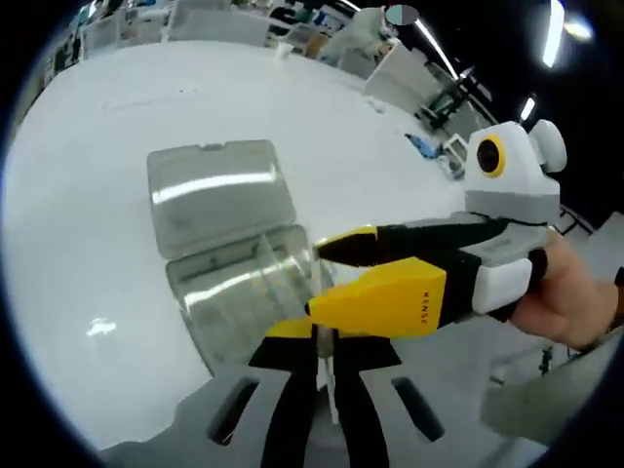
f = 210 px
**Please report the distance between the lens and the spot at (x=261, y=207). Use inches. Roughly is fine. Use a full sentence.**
Looking through the camera, the spot at (x=261, y=207) is about 10 in away.

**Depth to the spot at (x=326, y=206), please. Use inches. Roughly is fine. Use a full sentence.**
The z-distance from the camera to the spot at (x=326, y=206) is 14 in.

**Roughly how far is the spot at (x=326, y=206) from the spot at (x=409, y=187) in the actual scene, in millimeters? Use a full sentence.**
distance from the spot at (x=326, y=206) to the spot at (x=409, y=187) is roughly 348 mm

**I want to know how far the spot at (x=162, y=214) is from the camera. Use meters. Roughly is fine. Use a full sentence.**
In camera coordinates, the spot at (x=162, y=214) has a depth of 0.17 m.

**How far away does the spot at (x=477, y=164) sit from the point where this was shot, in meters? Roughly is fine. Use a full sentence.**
The distance from the camera to the spot at (x=477, y=164) is 0.11 m.

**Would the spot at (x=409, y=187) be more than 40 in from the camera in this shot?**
no

